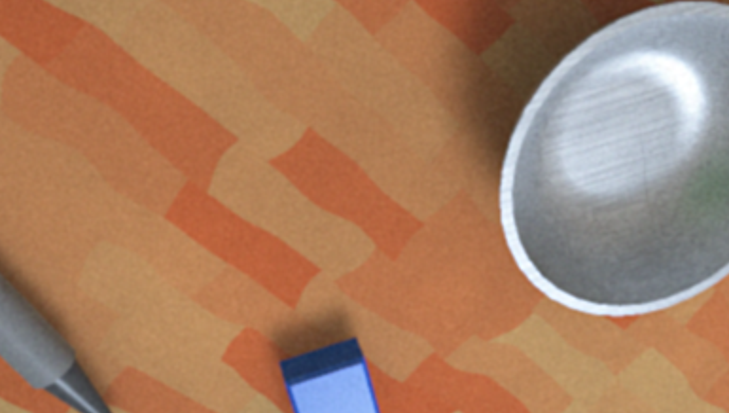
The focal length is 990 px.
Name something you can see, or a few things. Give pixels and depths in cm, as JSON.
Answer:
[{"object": "block", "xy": [332, 398], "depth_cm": 28.9}, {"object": "bowl", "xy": [654, 158], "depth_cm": 29.0}]

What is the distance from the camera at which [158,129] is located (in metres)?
0.26

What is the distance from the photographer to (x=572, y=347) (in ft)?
1.05

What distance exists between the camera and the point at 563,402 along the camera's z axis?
0.33 meters

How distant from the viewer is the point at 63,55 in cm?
24.4

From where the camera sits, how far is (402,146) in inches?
10.82

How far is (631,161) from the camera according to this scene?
28.9 centimetres

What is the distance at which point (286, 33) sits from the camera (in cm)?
25.4

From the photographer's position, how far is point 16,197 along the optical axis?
0.841 feet
